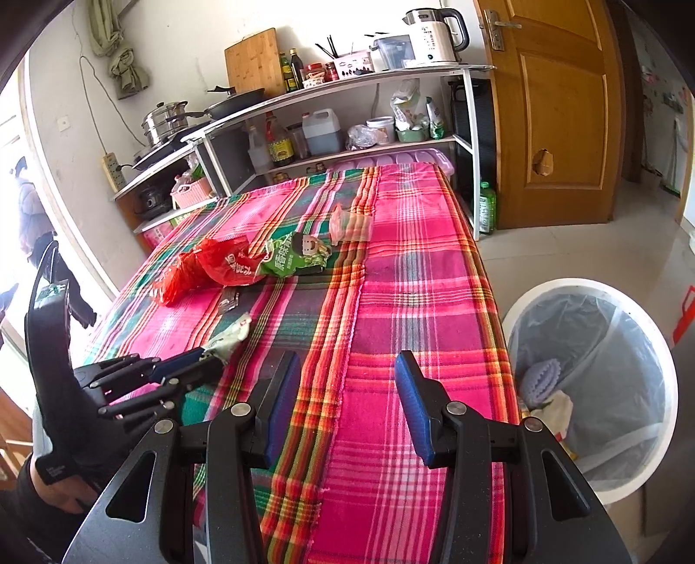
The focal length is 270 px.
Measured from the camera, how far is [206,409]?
0.178m

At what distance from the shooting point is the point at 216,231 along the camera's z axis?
0.439m

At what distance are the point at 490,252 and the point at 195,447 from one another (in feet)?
3.741

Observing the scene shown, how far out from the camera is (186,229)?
0.509 m

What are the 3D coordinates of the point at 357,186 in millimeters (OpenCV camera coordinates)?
(20, -174, 418)

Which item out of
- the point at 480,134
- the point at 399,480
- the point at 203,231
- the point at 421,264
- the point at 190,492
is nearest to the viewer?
the point at 190,492

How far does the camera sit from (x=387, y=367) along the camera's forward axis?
175mm

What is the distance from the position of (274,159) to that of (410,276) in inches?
47.15

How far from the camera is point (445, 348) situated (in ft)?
0.568

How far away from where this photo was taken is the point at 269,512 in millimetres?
112

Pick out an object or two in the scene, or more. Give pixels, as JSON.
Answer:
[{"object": "wooden door", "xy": [560, 108]}, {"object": "white bin", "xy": [595, 369]}]

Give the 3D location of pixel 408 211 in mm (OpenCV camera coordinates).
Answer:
(78, -102, 318)

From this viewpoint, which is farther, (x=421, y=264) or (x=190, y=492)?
(x=421, y=264)

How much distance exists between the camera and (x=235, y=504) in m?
0.041

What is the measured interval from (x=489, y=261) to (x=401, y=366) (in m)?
1.012

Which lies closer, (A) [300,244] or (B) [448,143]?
(A) [300,244]

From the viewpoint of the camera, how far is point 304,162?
1.154 m

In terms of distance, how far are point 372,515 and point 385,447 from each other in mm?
43
